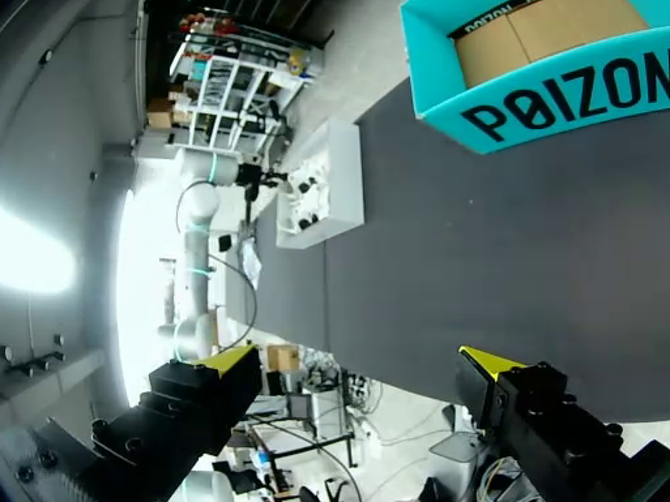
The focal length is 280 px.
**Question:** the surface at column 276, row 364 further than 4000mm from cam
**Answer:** No

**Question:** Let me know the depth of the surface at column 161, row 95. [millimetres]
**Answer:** 3782mm

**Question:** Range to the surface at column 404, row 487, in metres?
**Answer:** 1.397m

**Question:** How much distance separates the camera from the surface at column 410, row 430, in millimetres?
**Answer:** 1437mm

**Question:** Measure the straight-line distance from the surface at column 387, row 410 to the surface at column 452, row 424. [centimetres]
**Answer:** 61.0cm

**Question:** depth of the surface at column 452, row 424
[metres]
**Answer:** 1.117m

